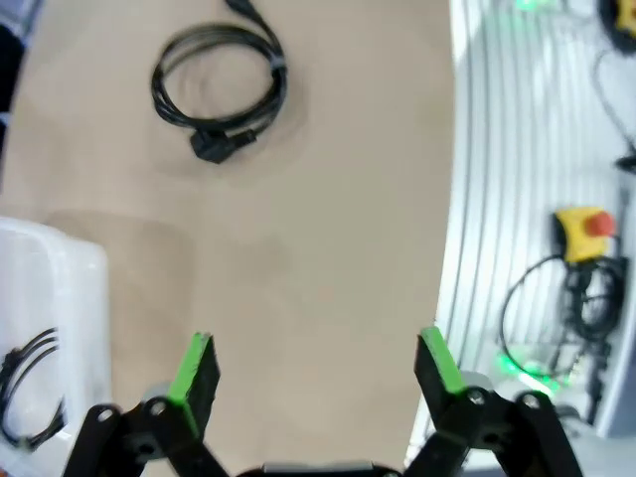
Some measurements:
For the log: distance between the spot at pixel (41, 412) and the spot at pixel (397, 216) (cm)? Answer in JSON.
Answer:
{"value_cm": 56.5}
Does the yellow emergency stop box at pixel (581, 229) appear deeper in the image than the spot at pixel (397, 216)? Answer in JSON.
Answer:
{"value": true}
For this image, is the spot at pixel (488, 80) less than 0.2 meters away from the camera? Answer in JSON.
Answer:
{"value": false}
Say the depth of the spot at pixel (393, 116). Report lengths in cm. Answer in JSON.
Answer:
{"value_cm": 35.9}
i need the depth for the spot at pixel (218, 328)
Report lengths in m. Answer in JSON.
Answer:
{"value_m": 0.375}
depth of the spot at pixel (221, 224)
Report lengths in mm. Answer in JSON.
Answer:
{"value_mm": 368}
